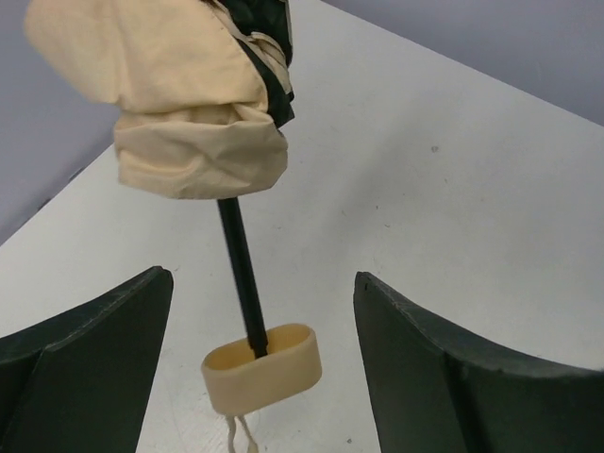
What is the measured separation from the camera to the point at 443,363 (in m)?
0.070

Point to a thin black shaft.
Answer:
(243, 274)

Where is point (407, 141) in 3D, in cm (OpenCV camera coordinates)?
(15.1, -12.3, 60.2)

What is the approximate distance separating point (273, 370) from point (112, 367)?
0.086 m

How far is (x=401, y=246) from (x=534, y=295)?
165mm

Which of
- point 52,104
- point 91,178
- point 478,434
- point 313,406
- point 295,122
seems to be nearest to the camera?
point 478,434

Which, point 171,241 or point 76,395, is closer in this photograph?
point 76,395

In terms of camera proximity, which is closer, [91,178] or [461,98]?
[91,178]

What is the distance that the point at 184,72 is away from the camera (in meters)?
0.123

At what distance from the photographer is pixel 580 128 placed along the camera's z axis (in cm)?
62.7

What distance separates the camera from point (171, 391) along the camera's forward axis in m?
0.432

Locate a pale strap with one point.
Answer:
(232, 434)

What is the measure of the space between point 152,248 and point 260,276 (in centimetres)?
14.4

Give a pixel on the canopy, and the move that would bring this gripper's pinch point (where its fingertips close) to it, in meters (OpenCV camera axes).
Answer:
[198,105], offset (-0.017, -0.057, -0.022)

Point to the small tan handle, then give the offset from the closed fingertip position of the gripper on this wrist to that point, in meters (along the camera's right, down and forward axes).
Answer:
(261, 362), offset (-0.001, 0.038, 0.020)

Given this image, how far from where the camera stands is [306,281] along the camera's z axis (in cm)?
49.7

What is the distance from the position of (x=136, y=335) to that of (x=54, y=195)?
529mm

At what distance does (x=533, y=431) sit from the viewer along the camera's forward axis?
0.051 m

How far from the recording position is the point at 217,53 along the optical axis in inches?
4.86

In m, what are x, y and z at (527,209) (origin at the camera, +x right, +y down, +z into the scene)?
(0.297, -0.023, 0.559)

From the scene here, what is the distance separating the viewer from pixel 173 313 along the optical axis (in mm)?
471
